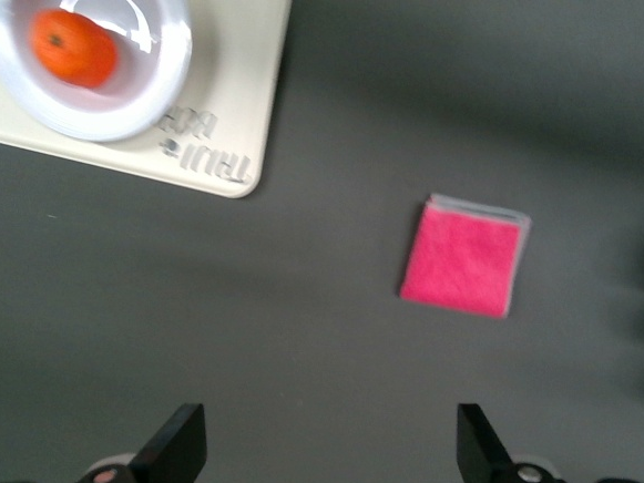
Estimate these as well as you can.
The width of the folded pink cloth is 5in.
